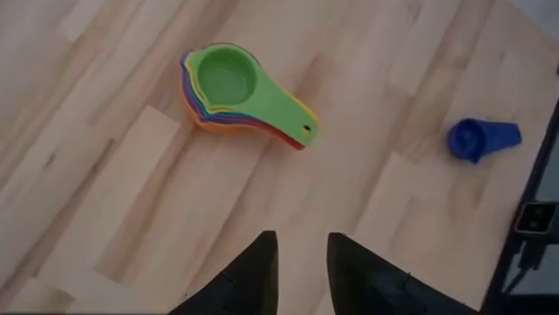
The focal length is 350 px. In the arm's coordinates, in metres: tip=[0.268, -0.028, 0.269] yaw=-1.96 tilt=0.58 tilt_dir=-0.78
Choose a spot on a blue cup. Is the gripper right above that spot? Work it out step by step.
Blue cup: at (478, 137)
Spot straight below the gripper: (223, 254)
Offset right in the picture ≈ 0.316 m
Offset up in the picture ≈ 0.148 m
Picture right, in the arm's axes = (cos(yaw), sin(yaw)) = (cos(-1.96), sin(-1.96)) = (-0.379, -0.925)
Picture up, in the arm's axes = (-sin(yaw), cos(yaw)) = (0.925, -0.379)
Move = offset right · picture right + offset up · picture up = 0.316 · (-0.379, -0.925) + 0.148 · (0.925, -0.379) = (0.017, -0.348) m
New position = tip + move = (0.268, -0.028) + (0.017, -0.348) = (0.285, -0.376) m
Distance to move = √(0.017² + (-0.348)²) = 0.348 m
Lined up (within 0.02 m)? 0.348 ≥ 0.02, so no
